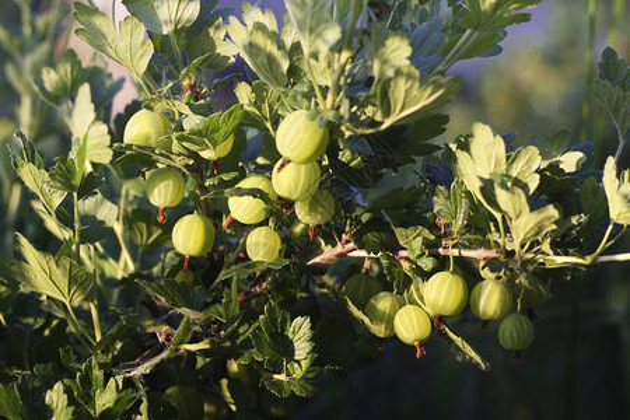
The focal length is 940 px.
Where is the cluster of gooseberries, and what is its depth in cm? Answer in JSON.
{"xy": [242, 207], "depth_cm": 36.7}
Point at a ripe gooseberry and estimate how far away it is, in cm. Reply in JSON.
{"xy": [165, 189], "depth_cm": 37.3}
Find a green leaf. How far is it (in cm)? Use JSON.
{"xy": [51, 275], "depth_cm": 37.7}
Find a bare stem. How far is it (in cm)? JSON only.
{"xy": [398, 254], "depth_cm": 37.7}
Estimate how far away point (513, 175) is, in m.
0.35
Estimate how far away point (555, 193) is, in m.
0.37
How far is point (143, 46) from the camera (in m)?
0.37
